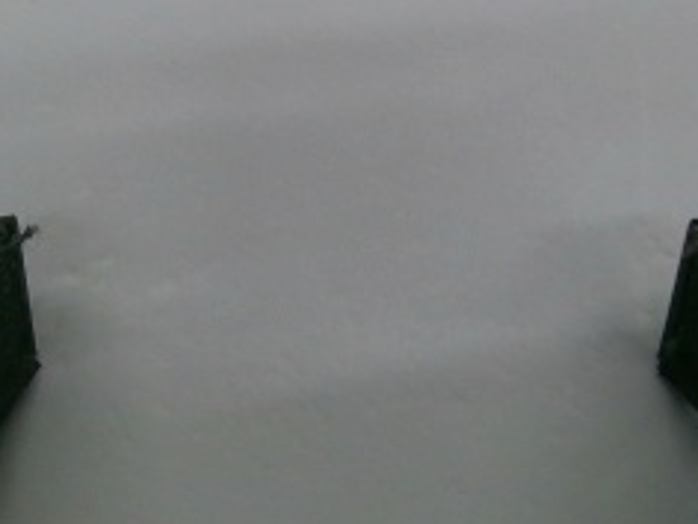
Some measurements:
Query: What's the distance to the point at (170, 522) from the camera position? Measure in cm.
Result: Close to 11.7 centimeters.
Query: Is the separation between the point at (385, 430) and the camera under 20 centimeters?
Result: Yes.
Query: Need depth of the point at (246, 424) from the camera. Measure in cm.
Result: About 12.4 centimeters from the camera.
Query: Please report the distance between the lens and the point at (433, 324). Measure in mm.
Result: The camera is 134 millimeters from the point at (433, 324).
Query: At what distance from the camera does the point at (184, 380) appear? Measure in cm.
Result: Roughly 12.6 centimeters.
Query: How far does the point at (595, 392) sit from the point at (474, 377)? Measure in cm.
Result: Best guess: 2.3 centimeters.
